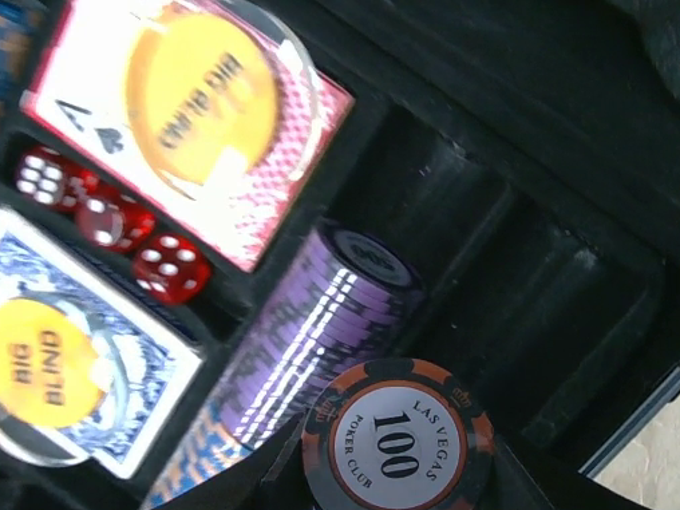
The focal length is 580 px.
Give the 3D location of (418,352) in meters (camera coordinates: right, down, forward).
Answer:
(0.026, 0.033, 0.192)

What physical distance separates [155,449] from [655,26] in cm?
20.7

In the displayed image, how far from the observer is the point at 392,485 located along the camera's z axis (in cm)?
11.2

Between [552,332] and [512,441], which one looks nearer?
[512,441]

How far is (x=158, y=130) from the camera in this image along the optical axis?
18.0cm

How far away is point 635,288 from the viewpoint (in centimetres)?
15.1

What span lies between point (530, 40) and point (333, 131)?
0.068 meters

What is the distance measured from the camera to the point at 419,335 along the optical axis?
0.180 meters

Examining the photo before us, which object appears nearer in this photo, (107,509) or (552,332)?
(552,332)

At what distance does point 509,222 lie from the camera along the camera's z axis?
17.0 centimetres

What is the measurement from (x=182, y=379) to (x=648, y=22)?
178mm

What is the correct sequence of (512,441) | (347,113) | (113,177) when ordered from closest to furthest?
(512,441) < (347,113) < (113,177)

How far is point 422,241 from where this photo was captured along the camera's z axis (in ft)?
0.625

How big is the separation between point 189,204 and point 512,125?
0.105 meters

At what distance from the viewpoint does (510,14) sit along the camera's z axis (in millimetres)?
122

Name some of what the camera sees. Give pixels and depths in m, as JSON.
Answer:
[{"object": "purple roll", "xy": [312, 327], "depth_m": 0.167}, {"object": "empty trough", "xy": [473, 220], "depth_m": 0.172}, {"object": "red dice", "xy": [105, 220], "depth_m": 0.206}, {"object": "chip roll", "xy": [399, 441], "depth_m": 0.117}, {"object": "card decks", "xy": [138, 354], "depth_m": 0.212}]

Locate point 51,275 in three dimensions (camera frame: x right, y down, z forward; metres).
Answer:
(-0.101, 0.007, 0.216)

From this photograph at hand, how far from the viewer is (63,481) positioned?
221mm
